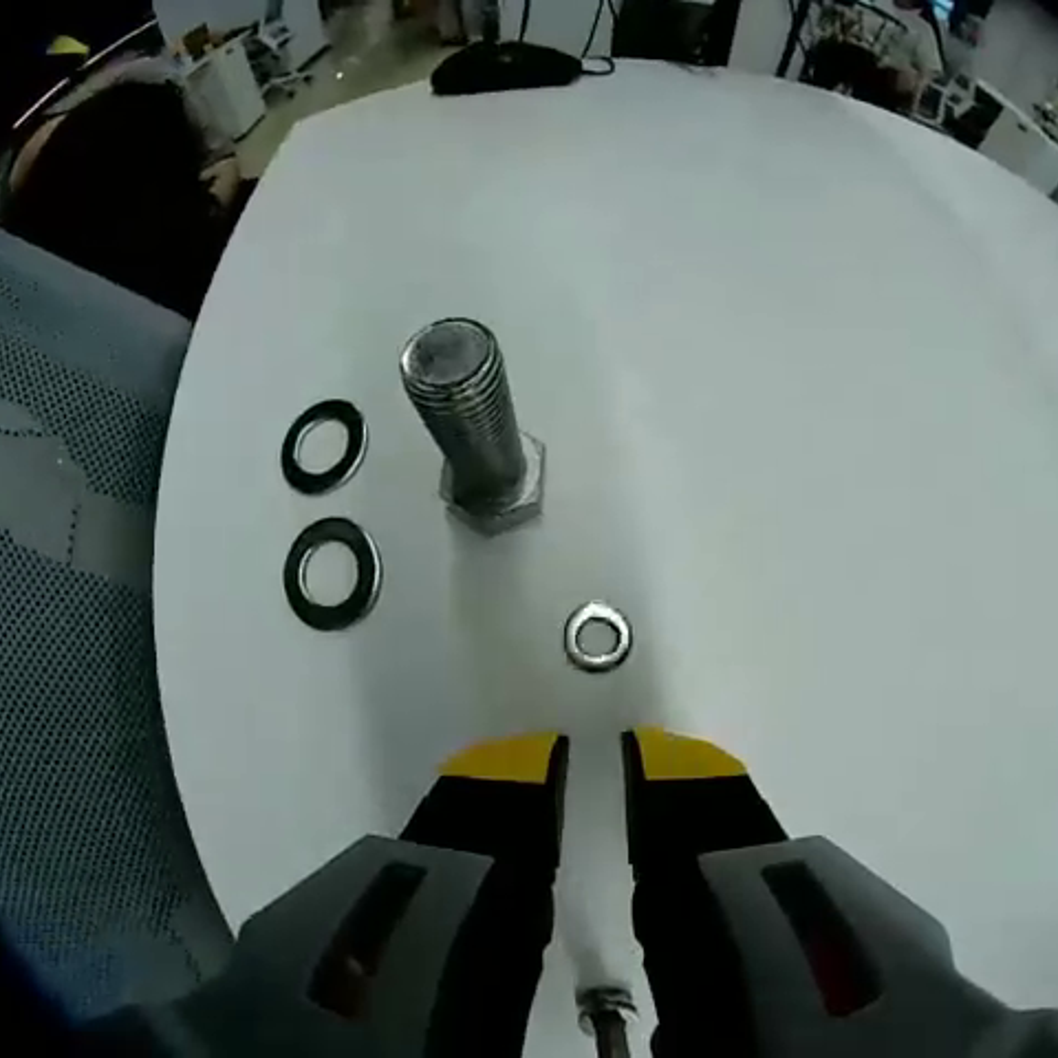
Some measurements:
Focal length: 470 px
1. Set the gripper width for the lighter steel washer at pixel column 596, row 611: how wide is it?
about 0.019 m
